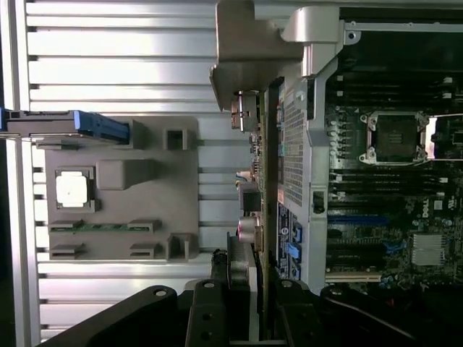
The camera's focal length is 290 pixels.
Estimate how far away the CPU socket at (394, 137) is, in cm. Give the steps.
Actual size: about 8.2 cm
Edges: (366, 137), (424, 139)
Size in pixels = sqrt((424 - 366)^2 + (139 - 137)^2) = 58 px
Depth = focal length * actual size / size in pixels = 290 * 8.2 / 58 = 41.0 cm
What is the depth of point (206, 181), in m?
0.419
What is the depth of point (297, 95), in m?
0.261
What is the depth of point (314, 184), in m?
0.250
